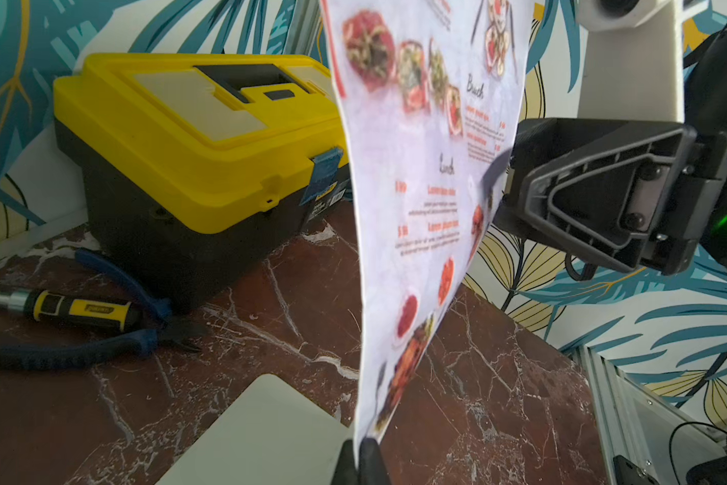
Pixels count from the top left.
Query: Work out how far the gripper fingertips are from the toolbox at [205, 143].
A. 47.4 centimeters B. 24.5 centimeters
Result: B
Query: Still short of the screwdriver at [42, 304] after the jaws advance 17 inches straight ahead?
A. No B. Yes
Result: A
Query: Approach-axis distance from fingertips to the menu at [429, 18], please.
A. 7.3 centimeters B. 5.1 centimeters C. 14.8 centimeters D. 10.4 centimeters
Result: B
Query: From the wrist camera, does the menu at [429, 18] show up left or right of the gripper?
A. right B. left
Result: A
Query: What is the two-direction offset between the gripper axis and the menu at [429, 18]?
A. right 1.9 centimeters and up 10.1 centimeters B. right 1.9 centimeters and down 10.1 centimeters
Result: A
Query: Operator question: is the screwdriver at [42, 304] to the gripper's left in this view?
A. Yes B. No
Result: A
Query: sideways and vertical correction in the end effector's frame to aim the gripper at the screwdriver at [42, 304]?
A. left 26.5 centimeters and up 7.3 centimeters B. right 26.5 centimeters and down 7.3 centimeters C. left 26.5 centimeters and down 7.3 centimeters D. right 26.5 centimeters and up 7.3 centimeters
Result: C
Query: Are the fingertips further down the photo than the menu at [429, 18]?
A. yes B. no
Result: A
